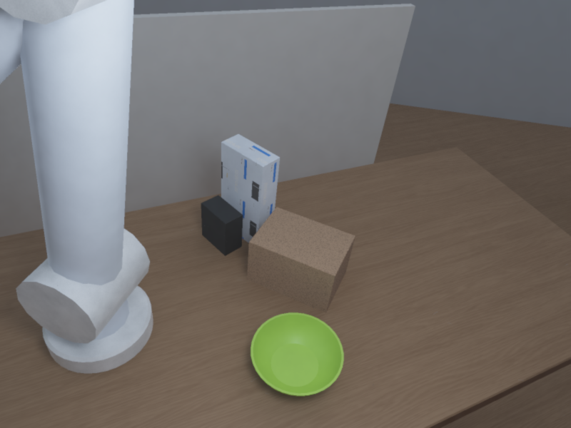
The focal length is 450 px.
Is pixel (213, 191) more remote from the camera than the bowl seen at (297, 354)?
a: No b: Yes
b: Yes
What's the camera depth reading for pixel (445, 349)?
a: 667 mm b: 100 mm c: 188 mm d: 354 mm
a: 667 mm
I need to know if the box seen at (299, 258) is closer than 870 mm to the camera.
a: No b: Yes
b: Yes
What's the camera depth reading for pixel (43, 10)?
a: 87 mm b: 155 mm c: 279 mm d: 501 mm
c: 279 mm
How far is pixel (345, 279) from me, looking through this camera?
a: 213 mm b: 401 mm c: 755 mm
c: 755 mm
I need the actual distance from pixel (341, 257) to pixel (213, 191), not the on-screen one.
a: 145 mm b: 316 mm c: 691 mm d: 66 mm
c: 691 mm
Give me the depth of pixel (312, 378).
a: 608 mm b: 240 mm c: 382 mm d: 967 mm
a: 608 mm
